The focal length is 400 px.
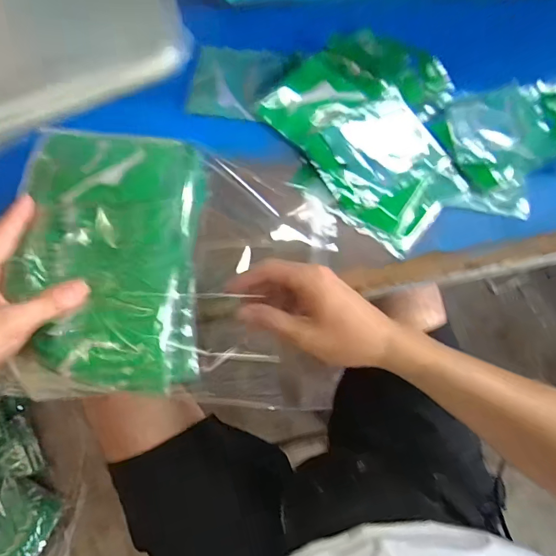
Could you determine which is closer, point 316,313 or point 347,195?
point 316,313

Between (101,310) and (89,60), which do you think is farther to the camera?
(89,60)

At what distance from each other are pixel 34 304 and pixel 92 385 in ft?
0.256

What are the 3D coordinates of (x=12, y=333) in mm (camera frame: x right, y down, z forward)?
(-196, 41, 296)

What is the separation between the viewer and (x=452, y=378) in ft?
1.064

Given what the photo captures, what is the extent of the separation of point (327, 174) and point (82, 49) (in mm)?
532

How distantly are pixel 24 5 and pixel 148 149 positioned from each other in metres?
0.445

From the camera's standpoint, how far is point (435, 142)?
453 mm

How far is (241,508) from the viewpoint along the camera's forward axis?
481 mm

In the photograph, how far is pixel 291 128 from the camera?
46.8 centimetres

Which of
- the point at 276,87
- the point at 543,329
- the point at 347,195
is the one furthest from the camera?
the point at 543,329

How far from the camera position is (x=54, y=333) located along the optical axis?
0.329 metres

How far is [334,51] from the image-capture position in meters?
0.486

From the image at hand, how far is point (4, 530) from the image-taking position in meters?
0.942

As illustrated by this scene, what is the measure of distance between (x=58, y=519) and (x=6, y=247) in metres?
0.985

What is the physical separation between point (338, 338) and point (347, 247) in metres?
0.131

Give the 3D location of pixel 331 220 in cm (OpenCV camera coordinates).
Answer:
(5.8, -6.2, 43.0)

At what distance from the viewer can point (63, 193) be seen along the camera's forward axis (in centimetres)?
35.6

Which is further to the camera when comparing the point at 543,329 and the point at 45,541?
the point at 543,329

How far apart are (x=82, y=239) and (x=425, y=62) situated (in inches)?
16.72

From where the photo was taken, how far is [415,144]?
0.454m

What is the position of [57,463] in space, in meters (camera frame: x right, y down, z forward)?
(-0.579, 0.487, 1.049)

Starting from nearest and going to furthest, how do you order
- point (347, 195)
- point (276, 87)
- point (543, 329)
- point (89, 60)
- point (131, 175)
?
point (131, 175) < point (347, 195) < point (276, 87) < point (89, 60) < point (543, 329)
